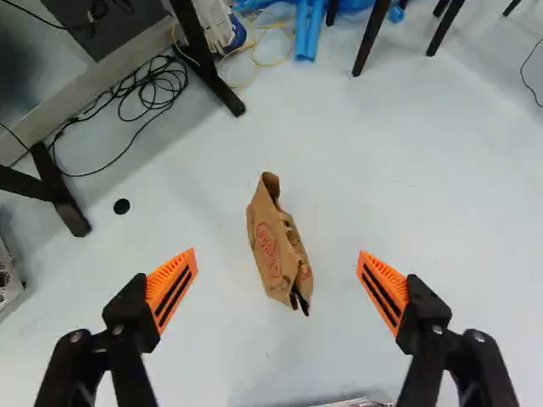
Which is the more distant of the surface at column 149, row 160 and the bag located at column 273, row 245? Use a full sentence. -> Depth comparison of the surface at column 149, row 160 and the bag located at column 273, row 245: the farther is the surface at column 149, row 160.
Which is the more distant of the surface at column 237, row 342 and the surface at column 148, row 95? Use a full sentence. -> Depth comparison of the surface at column 237, row 342 and the surface at column 148, row 95: the farther is the surface at column 148, row 95.
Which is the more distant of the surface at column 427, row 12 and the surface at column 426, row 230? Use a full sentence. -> Depth comparison of the surface at column 427, row 12 and the surface at column 426, row 230: the farther is the surface at column 427, row 12.
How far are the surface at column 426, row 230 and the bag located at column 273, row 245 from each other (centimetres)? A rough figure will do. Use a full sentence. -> The actual distance between the surface at column 426, row 230 and the bag located at column 273, row 245 is close to 66 cm.
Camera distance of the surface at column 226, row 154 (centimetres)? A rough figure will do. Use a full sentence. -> The camera sees the surface at column 226, row 154 at a depth of 94 cm.
